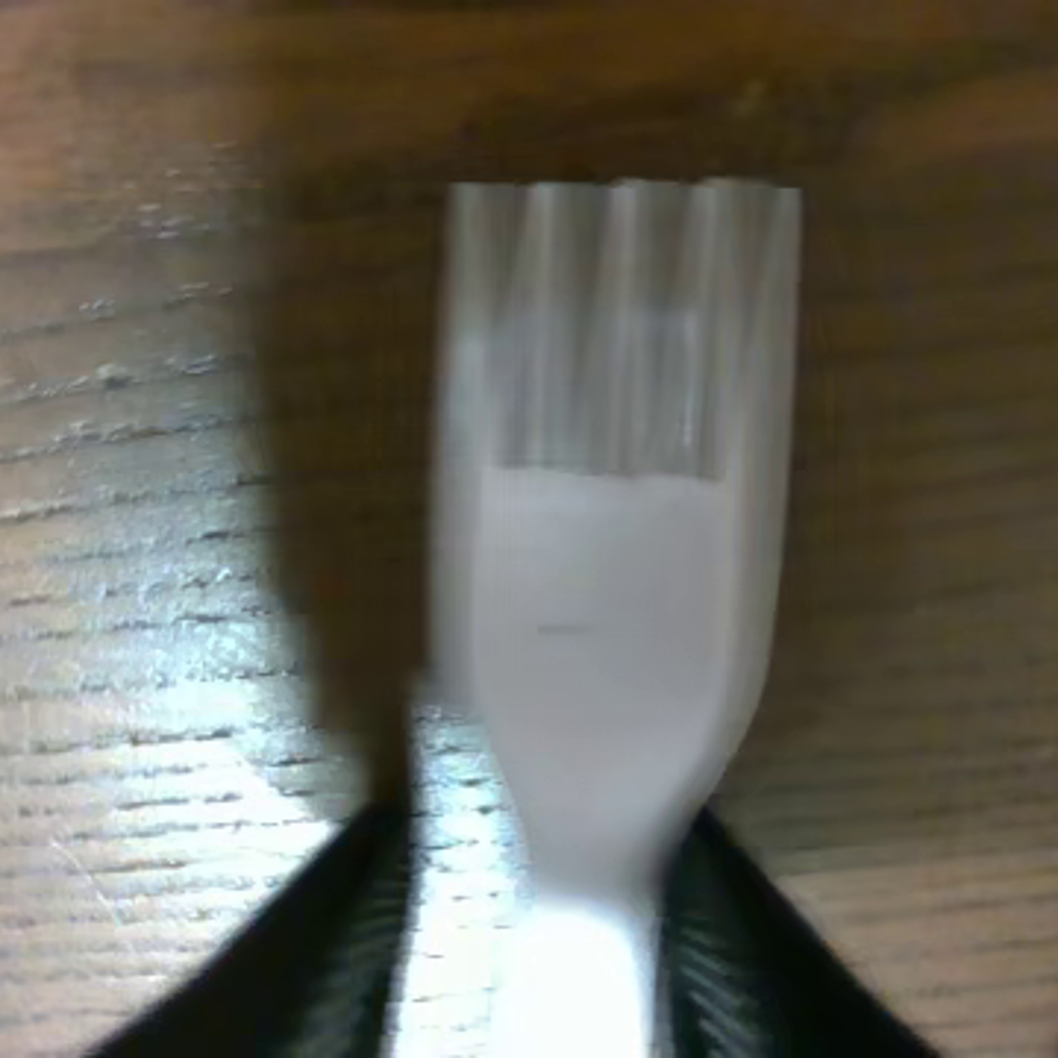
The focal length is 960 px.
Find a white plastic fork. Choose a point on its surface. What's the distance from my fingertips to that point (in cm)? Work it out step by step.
Where the fingertips would meet: at (526, 875), depth ~ 9.5 cm
White plastic fork: at (618, 283), depth ~ 7.2 cm
Forward = object depth - fingertip depth = 7.2 - 9.5 = -2.3 cm
Right of the fingertips ~ 0.7 cm
Down from the fingertips ~ -5.3 cm
Distance = sqrt(forward**2 + right**2 + down**2) = sqrt((-2.3)**2 + 0.7**2 + (-5.3)**2) = 5.8 cm
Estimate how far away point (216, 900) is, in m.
0.10
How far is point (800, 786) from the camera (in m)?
0.09
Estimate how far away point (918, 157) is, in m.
0.07
